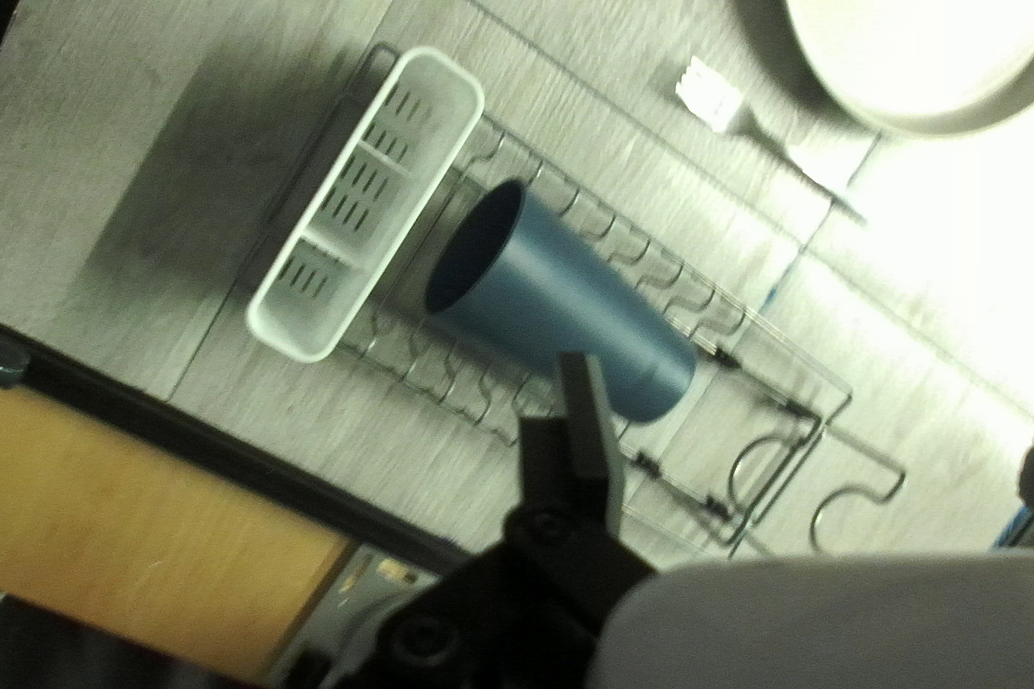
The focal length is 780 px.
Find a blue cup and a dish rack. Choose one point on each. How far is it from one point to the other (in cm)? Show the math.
Blue cup: pixel (524, 289), depth ≈ 39.3 cm
Dish rack: pixel (705, 507), depth ≈ 57.3 cm
Offset across the image ≈ 19.6 cm
Depth offset = 57.3 - 39.3 = 18.0 cm
Total distance = √(offset across the image² + depth offset²) = √(19.6² + 18.0²) = 26.6 cm
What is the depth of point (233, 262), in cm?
45.4
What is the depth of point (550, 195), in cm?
47.9
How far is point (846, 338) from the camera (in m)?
0.556
